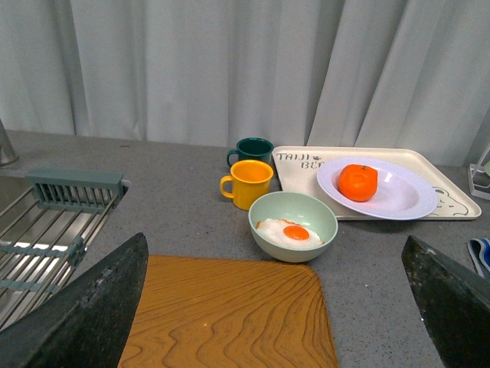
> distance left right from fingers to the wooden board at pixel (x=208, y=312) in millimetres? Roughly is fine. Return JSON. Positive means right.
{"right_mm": -54}
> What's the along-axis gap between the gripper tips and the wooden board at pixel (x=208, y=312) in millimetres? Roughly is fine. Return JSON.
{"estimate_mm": 167}
